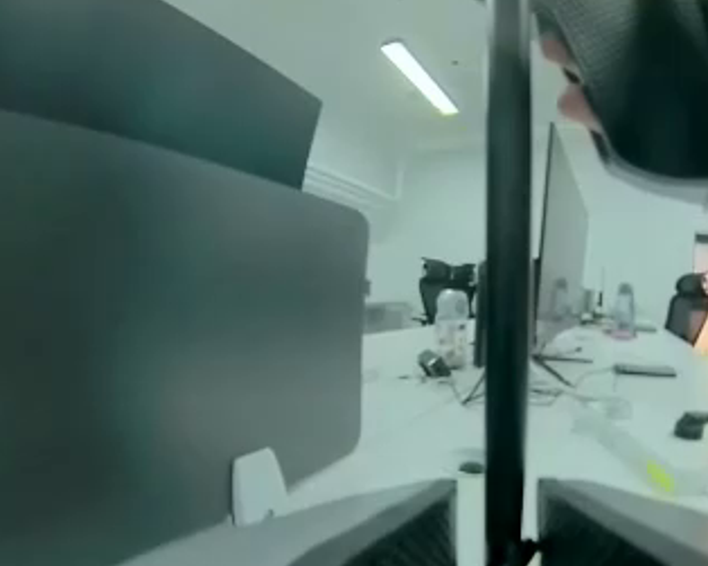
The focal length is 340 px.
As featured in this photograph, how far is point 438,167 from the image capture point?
452.0cm

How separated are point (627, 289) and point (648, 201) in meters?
2.855

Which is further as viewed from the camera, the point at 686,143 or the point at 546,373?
the point at 546,373

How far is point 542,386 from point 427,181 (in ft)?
14.402

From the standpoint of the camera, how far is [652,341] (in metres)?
1.089

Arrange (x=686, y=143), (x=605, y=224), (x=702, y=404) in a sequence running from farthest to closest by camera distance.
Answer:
(x=605, y=224)
(x=702, y=404)
(x=686, y=143)

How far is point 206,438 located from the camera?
0.228 m

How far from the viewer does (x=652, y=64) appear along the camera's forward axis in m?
0.072

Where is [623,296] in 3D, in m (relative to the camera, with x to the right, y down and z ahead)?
(1.155, 0.037, 1.163)

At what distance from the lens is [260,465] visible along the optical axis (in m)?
0.249

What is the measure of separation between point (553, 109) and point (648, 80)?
15.439 ft

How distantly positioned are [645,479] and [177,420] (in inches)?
16.07

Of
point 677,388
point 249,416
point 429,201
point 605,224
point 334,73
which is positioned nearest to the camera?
point 249,416

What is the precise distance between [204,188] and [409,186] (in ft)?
15.724

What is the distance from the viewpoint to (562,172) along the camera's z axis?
541mm

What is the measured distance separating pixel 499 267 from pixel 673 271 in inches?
166.65

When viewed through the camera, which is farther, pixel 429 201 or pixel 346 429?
pixel 429 201

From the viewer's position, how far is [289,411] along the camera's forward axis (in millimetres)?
282

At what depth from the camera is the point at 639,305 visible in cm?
282.1

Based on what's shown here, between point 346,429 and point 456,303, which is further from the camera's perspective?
point 456,303

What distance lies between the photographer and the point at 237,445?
0.246 meters

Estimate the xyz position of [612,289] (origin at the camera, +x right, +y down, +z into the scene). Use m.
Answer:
(2.811, 0.019, 3.023)

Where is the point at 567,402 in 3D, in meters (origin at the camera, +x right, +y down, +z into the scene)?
(0.342, 0.201, 0.462)
